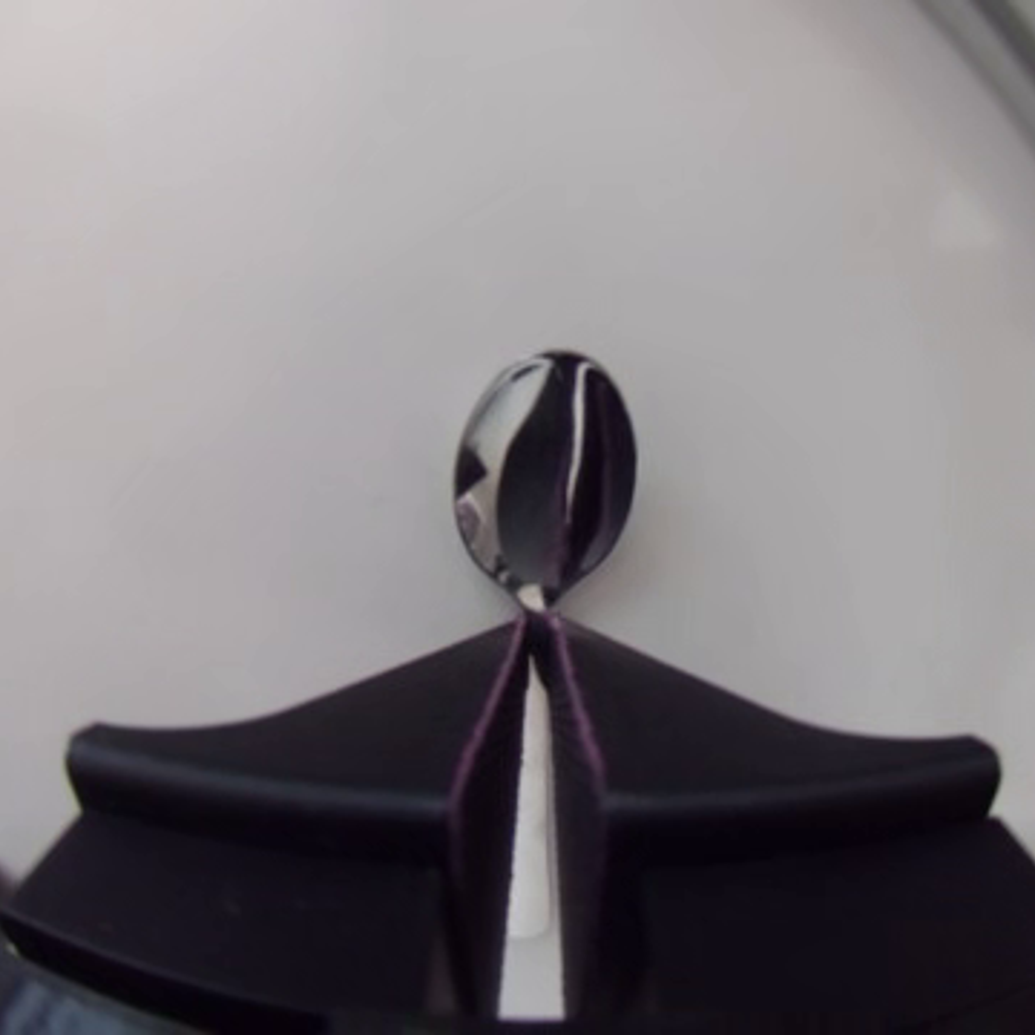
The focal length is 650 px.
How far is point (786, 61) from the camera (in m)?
0.105
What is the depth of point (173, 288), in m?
0.089
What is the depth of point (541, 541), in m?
0.102
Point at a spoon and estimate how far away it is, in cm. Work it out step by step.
Pixel: (544, 472)
Endpoints: (520, 599), (569, 353)
Span in the image = sqrt((569 - 520)^2 + (599 - 353)^2) = 251 px
Physical span: about 4.0 cm
Distance = focal length * physical span / span in the image = 650 * 4.0 / 251 = 10.4 cm
